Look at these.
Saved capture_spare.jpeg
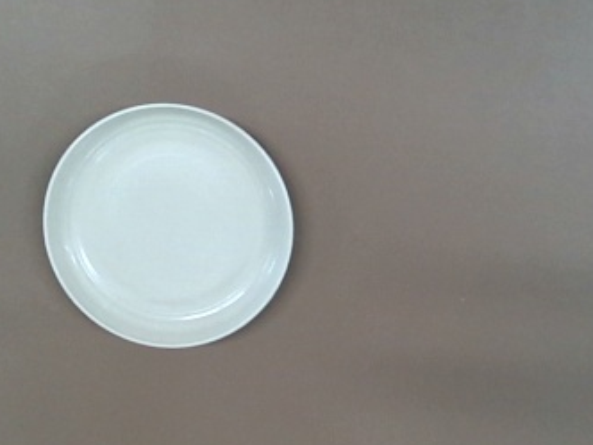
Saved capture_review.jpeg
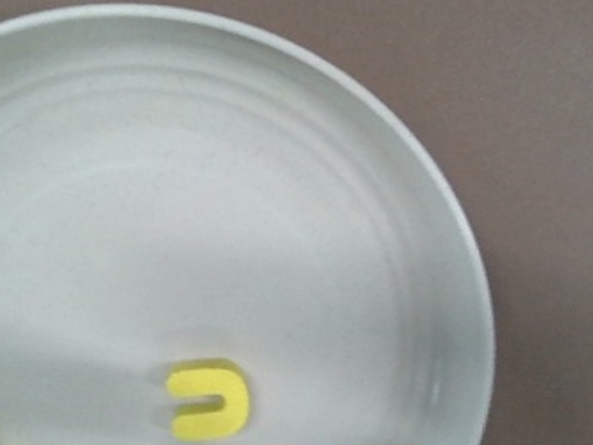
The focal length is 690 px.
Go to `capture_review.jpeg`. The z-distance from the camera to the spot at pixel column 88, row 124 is 19 cm.
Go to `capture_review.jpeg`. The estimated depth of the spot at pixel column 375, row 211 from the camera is 20 cm.
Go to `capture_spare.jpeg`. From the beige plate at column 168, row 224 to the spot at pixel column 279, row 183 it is 10 cm.
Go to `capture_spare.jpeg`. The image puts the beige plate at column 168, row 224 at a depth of 57 cm.
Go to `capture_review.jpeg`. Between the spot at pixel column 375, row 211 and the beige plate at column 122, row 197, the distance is 7 cm.
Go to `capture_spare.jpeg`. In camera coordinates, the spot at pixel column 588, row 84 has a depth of 56 cm.
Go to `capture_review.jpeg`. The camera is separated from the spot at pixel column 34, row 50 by 18 cm.
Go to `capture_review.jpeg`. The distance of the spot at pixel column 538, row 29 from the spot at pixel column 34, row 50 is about 14 cm.
